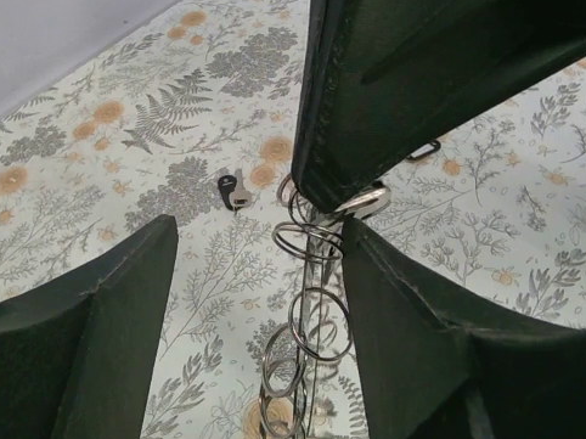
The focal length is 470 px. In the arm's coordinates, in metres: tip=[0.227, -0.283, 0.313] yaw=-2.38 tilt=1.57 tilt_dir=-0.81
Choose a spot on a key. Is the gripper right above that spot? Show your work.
Key: pixel (241, 198)
Spot straight below the gripper: (288, 429)
Gap right in the picture ≈ -0.042 m
Gap up in the picture ≈ 0.227 m
Picture right, in the arm's axes = (cos(yaw), sin(yaw)) = (cos(-2.38), sin(-2.38)) = (-0.724, -0.690)
Picture up, in the arm's axes = (-sin(yaw), cos(yaw)) = (0.690, -0.724)
Move = gap right * picture right + gap up * picture up = -0.042 * (-0.724, -0.690) + 0.227 * (0.690, -0.724) = (0.187, -0.135) m
New position = tip + move = (0.227, -0.283) + (0.187, -0.135) = (0.414, -0.418) m
Length of the move = sqrt(0.187^2 + (-0.135)^2) = 0.231 m
Lined up (within 0.02 m)? 0.231 >= 0.02, so no
